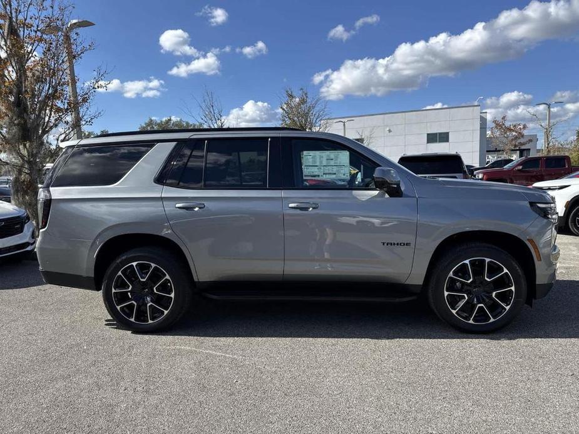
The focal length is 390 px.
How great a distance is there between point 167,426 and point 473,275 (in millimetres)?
2847

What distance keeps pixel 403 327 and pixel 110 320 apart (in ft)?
10.2

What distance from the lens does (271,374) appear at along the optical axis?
3086 mm

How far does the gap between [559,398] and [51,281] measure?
14.8 ft

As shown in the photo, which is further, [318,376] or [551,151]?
[551,151]

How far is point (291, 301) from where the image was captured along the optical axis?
477 centimetres

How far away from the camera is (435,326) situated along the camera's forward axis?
395cm

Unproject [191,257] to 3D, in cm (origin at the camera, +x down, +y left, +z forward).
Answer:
(40, 96, 382)

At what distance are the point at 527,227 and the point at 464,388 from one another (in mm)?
1607

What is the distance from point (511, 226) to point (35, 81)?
375 inches

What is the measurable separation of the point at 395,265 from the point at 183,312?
2124 mm

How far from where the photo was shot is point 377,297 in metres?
3.65

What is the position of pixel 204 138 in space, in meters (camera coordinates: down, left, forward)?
(-0.79, 0.85, 3.94)

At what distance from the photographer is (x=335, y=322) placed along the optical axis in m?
4.09

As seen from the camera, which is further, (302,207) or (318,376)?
(302,207)

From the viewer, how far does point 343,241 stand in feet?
12.0

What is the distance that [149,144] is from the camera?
3965 mm

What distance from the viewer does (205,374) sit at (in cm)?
310

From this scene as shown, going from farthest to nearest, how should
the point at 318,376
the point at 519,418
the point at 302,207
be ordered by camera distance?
the point at 302,207 > the point at 318,376 > the point at 519,418

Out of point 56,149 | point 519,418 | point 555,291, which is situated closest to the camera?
point 519,418

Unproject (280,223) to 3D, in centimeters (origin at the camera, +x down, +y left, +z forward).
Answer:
(6, 8, 368)

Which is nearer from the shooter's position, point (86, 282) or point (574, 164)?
point (86, 282)

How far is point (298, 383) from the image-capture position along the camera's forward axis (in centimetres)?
295
